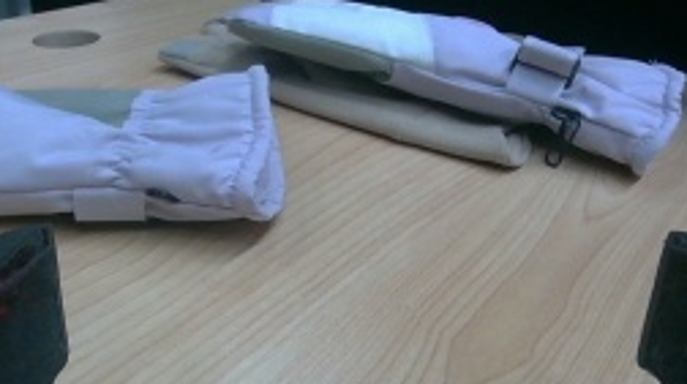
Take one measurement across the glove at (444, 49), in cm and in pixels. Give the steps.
Actual size ≈ 20.5 cm
Opposite edges: (299, 0), (674, 127)
Size in pixels = √((674 − 299)² + (127 − 0)²) = 396 px
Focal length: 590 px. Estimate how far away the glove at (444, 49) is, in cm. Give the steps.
Depth = focal length × actual size ÷ size in pixels = 590 × 20.5 ÷ 396 = 30.5 cm
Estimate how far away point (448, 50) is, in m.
0.304
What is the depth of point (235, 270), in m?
0.216
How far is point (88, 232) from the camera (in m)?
0.233
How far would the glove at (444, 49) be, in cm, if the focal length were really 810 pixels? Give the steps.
Depth = focal length × actual size ÷ size in pixels = 810 × 20.5 ÷ 396 = 41.9 cm
